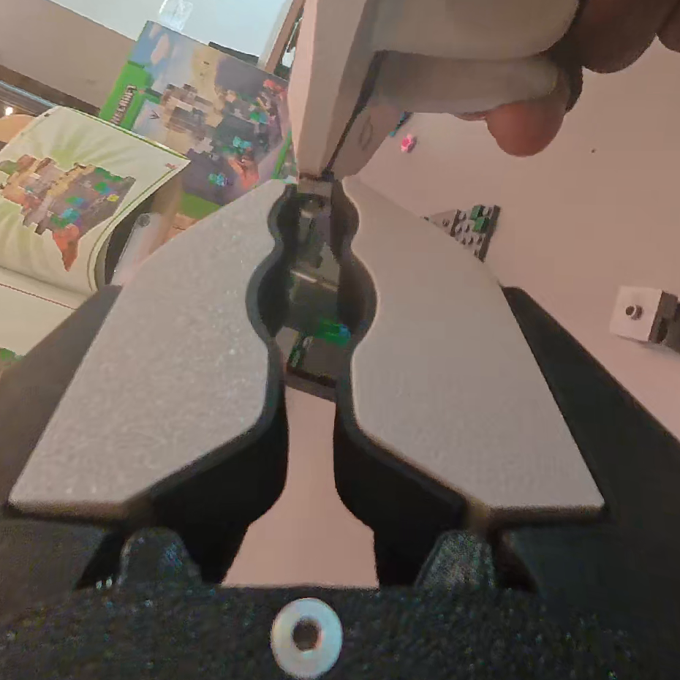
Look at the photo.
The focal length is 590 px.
Q: How far away from the viewer does point (564,96) sit?
A: approximately 5.9 inches
Q: the colourful box @ (201,108) or point (342,27) nearer to camera
A: point (342,27)
Q: Quick one: depth of the open instruction booklet @ (50,215)?
A: approximately 20.5 inches
Q: Estimate how far from the lens point (5,3) is.
A: approximately 171.8 inches
